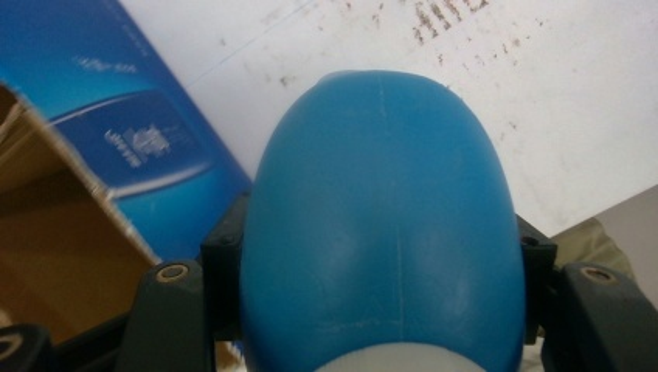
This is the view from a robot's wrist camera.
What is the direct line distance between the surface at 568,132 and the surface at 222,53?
31.1 cm

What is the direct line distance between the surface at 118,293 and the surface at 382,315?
24.1 cm

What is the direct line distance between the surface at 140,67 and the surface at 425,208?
24.3 cm

